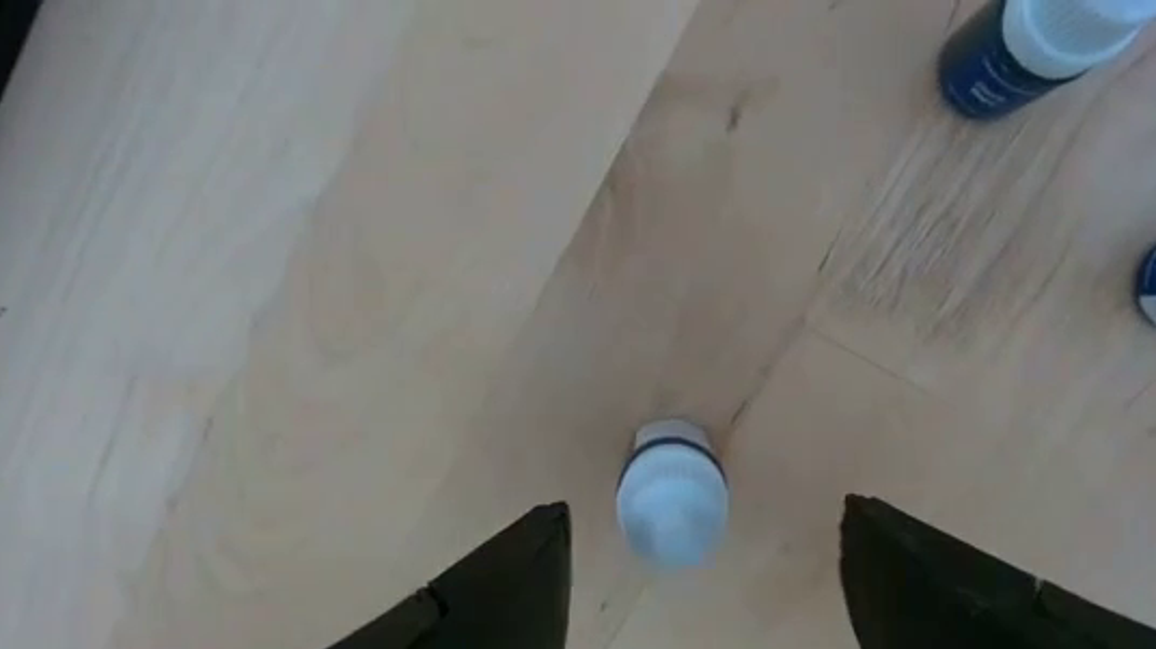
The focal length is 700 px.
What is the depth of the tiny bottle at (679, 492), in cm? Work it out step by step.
Real size ≈ 1.6 cm
Opposite edges: (617, 492), (727, 492)
Size in pixels = 727 − 617 = 110 px
Depth = focal length × real size / size in pixels = 700 × 1.6 / 110 = 10.2 cm
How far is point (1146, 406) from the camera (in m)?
0.133
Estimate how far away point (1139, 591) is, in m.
0.138
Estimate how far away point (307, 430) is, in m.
0.139
